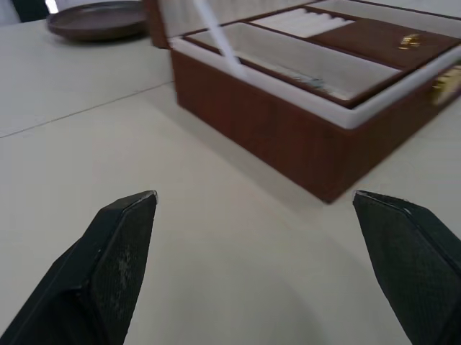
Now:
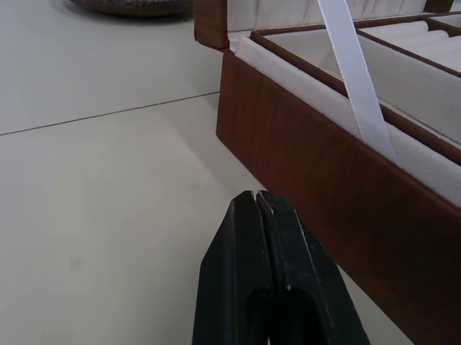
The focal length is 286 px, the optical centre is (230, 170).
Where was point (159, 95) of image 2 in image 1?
[136, 88]
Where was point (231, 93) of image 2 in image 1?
[178, 73]
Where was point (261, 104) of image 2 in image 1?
[194, 74]
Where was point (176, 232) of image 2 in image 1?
[158, 153]
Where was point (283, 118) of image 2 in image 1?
[205, 79]
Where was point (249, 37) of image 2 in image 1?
[180, 38]
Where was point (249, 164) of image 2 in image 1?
[198, 115]
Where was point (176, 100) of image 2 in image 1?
[148, 90]
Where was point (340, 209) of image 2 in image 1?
[240, 118]
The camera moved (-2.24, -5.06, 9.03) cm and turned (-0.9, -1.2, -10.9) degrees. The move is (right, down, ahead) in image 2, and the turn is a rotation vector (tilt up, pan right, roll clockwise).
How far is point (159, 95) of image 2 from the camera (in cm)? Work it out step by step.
Match in image 1: (136, 88)
Lens distortion: small
With the camera's turn undone = (136, 88) rotated by (0.9, 1.2, 10.9) degrees = (160, 68)
Disparity in y = 68 − 95 = -27 px
Pixels from centre = 68 − 170 = -102 px
Depth = (focal length × move down − pixels from centre × move ahead) ÷ disparity = (286 × (-5.06) − (-102) × 9.03) ÷ (-27) = (-1447.16 − (-921.06)) ÷ (-27) = -526.1 ÷ (-27) = 19.5 cm
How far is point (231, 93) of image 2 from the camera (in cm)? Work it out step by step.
Match in image 1: (178, 73)
Lens distortion: small
With the camera's turn undone = (178, 73) rotated by (0.9, 1.2, 10.9) degrees = (204, 61)
Disparity in y = 61 − 93 = -32 px
Pixels from centre = 61 − 170 = -109 px
Depth = (focal length × move down − pixels from centre × move ahead) ÷ disparity = (286 × (-5.06) − (-109) × 9.03) ÷ (-32) = (-1447.16 − (-984.27)) ÷ (-32) = -462.89 ÷ (-32) = 14.5 cm
